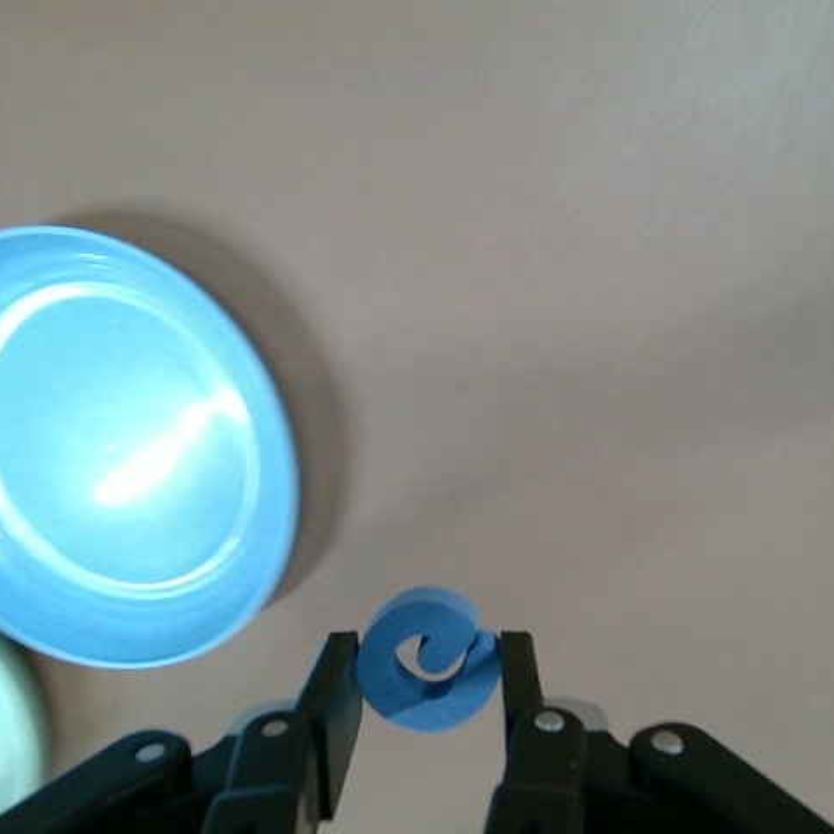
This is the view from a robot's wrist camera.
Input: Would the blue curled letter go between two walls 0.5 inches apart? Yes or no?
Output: No.
